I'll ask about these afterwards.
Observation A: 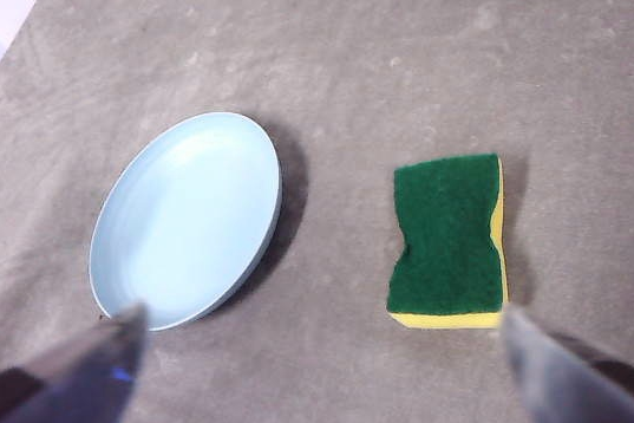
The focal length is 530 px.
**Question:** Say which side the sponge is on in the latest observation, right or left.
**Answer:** Right

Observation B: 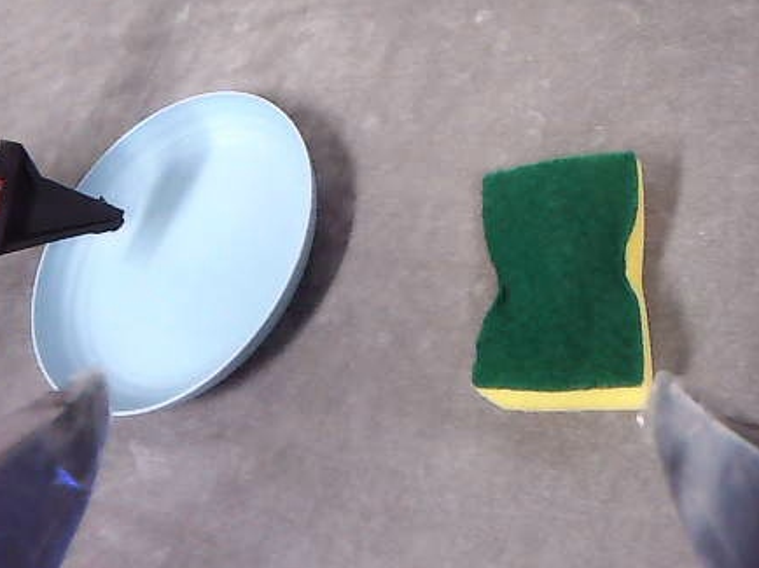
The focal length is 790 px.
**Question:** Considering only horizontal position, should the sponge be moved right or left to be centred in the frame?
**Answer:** Left

